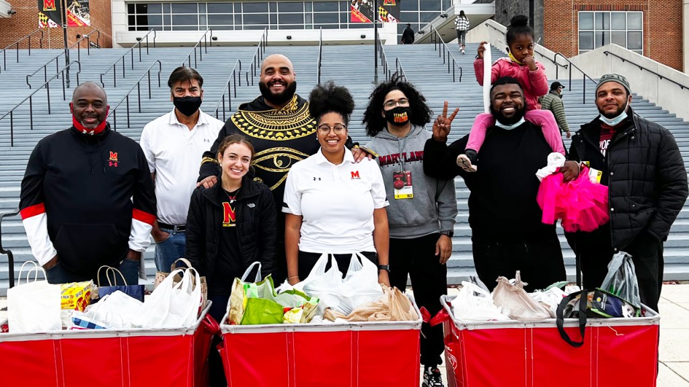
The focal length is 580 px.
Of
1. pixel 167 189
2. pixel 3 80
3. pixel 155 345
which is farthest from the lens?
pixel 3 80

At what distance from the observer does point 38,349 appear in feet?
9.04

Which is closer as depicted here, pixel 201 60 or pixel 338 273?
pixel 338 273

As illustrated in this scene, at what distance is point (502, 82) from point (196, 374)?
2.51 meters

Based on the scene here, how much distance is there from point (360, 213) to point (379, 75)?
588 inches

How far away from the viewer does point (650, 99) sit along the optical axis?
581 inches

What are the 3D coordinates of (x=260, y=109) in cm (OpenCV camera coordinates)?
(-60, -60, 416)

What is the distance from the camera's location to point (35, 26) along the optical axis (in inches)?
1226

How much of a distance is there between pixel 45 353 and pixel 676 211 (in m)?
3.62

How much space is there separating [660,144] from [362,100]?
10.8 metres

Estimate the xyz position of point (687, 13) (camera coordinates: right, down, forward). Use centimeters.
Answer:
(1622, -851, 2747)

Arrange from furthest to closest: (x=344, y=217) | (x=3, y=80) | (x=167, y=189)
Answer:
1. (x=3, y=80)
2. (x=167, y=189)
3. (x=344, y=217)

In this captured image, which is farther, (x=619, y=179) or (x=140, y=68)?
(x=140, y=68)

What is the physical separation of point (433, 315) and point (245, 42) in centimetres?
3339

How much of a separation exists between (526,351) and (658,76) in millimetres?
13867

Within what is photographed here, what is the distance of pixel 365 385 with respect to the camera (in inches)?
111

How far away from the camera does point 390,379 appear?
2.83 m

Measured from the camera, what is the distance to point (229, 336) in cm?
282

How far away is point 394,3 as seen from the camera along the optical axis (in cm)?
1992

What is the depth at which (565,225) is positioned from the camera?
3.56 metres

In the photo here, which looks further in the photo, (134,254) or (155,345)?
(134,254)

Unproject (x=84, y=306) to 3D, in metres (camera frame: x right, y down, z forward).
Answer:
(-1.39, 0.61, 3.11)

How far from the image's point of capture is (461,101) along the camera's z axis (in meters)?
14.1
